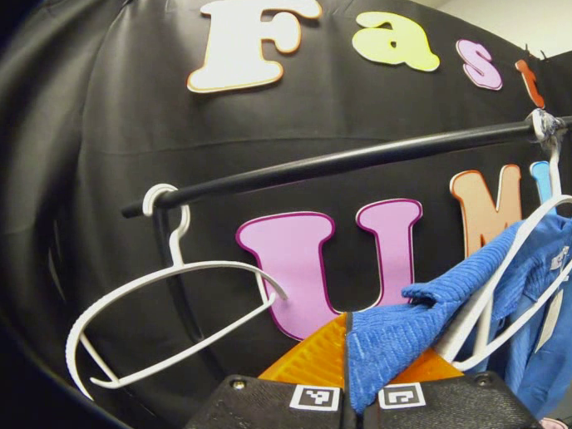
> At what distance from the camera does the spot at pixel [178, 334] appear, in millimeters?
397 millimeters.
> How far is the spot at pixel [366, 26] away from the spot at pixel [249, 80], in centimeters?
33.3 centimeters.
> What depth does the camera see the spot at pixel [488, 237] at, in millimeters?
471 millimeters.
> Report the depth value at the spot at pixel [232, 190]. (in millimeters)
216 millimeters.
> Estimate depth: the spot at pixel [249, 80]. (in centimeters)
40.7 centimeters.
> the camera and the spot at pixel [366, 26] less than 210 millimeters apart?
No.
